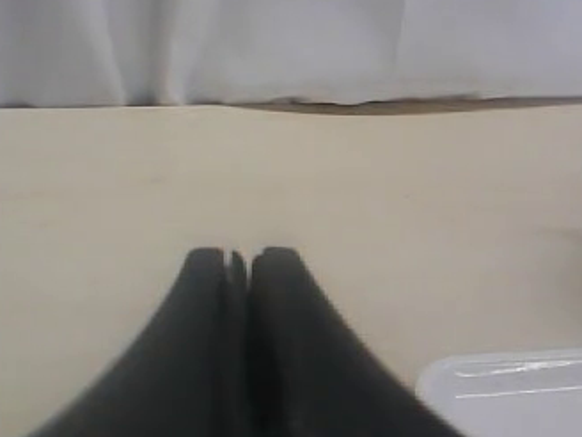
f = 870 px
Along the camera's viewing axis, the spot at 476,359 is 44.2 centimeters out.
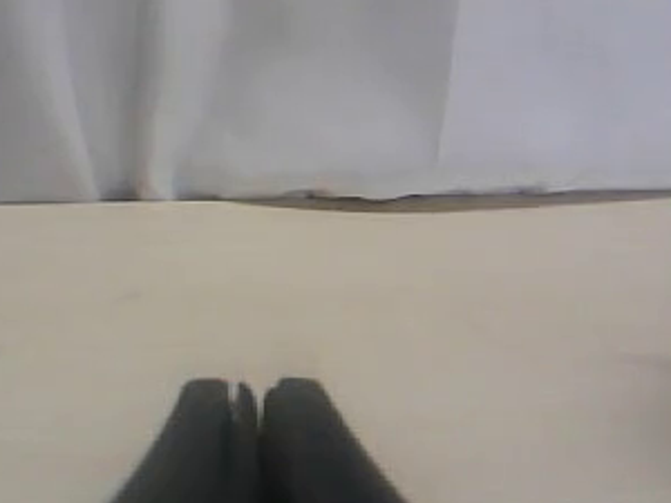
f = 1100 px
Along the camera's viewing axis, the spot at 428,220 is 69.3 centimeters out.
